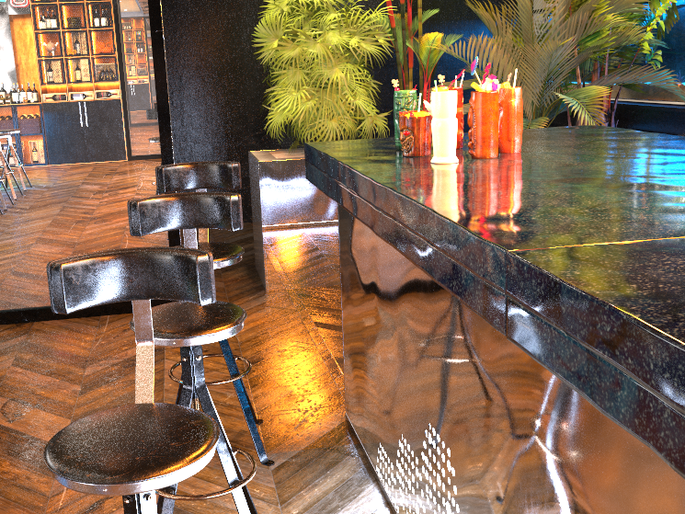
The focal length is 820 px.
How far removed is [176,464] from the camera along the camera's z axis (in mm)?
1400

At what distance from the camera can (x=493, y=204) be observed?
1698 millimetres

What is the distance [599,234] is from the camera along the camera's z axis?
138 centimetres

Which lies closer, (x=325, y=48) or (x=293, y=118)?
(x=325, y=48)

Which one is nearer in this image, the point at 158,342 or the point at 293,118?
the point at 158,342

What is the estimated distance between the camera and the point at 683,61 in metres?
5.75

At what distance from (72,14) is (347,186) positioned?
9.61 ft

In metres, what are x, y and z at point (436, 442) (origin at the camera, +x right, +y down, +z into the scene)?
(0.25, 0.49, 2.16)

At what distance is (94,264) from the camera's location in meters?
1.62

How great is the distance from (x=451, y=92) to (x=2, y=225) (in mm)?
3419

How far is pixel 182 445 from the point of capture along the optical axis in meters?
1.45

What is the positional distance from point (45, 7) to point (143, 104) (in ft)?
2.50

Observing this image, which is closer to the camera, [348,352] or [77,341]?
[348,352]

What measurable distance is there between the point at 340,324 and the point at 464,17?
4304 millimetres

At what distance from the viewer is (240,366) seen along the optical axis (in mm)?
4087

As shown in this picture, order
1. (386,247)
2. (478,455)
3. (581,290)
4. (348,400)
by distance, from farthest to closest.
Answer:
(348,400), (386,247), (478,455), (581,290)

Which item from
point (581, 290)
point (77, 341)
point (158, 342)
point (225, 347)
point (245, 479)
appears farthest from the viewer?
point (77, 341)

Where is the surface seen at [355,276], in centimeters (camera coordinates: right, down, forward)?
(5, 7, 300)

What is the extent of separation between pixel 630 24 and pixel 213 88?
12.0ft

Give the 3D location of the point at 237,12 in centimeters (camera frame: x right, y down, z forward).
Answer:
(-96, -224, 743)

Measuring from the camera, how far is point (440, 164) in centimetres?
236

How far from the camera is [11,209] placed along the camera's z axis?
15.7 feet

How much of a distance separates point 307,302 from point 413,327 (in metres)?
2.88
